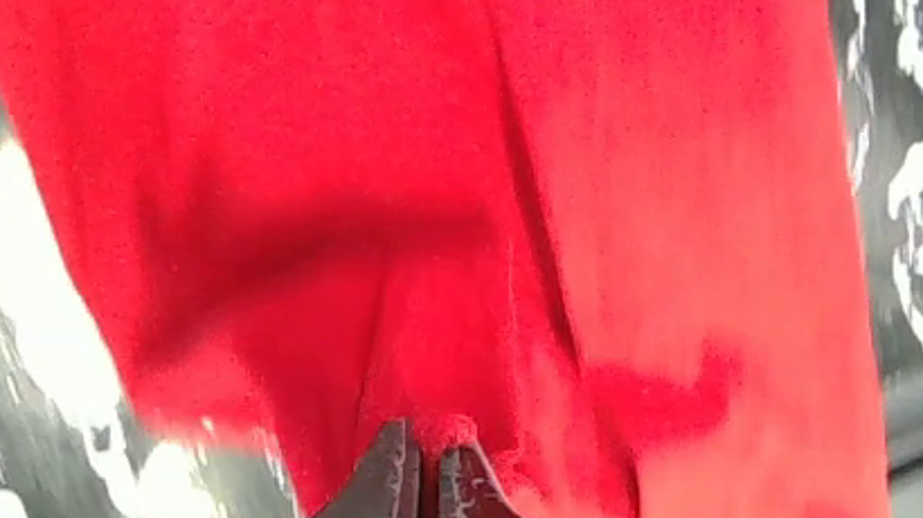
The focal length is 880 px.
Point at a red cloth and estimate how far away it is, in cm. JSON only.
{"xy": [424, 106], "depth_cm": 23.5}
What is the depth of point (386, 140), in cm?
23.4
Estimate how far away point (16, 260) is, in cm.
24.3
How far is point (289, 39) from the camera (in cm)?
22.3
